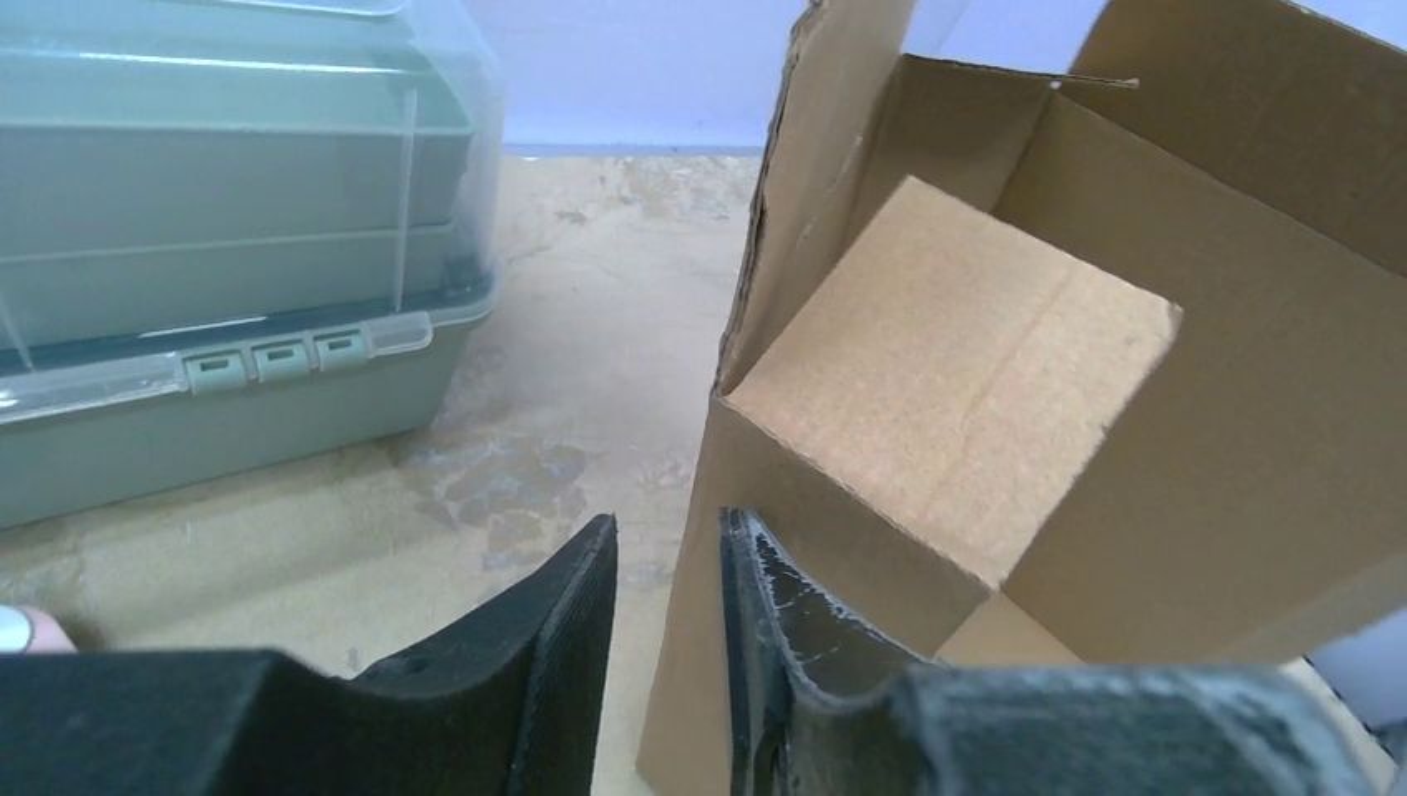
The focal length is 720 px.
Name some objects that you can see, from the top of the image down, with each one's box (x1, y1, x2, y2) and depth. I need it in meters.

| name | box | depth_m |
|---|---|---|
| brown cardboard box | [639, 0, 1407, 794] | 0.136 |
| green plastic storage box | [0, 0, 503, 527] | 0.229 |

